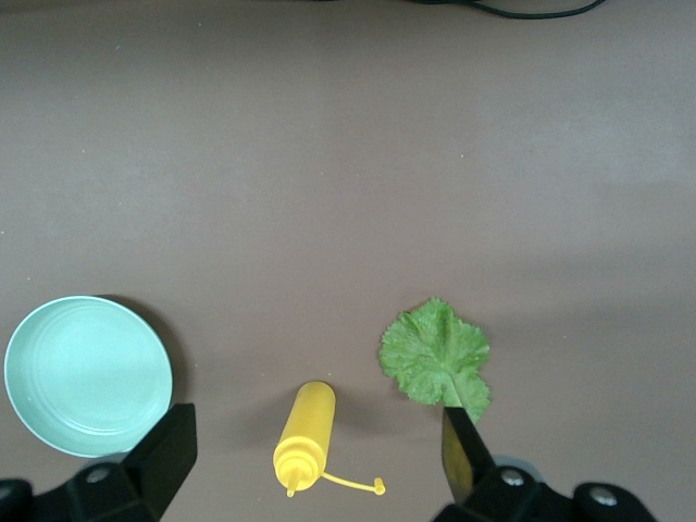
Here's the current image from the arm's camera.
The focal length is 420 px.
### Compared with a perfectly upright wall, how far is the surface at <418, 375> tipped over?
approximately 79 degrees

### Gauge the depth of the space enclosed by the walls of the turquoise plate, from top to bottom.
approximately 0.019 m

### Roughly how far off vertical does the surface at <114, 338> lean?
approximately 87 degrees

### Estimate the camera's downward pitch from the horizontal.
approximately 83 degrees

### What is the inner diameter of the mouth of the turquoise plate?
approximately 0.185 m

